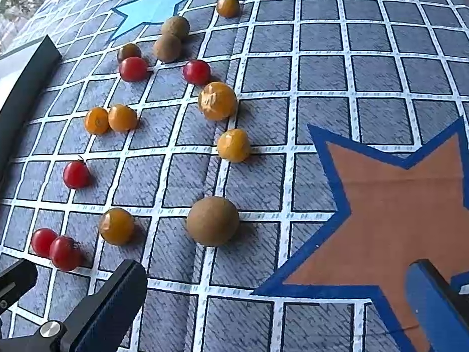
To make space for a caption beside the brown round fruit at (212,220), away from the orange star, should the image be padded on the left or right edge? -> left
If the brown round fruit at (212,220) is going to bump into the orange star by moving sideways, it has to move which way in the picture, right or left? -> right
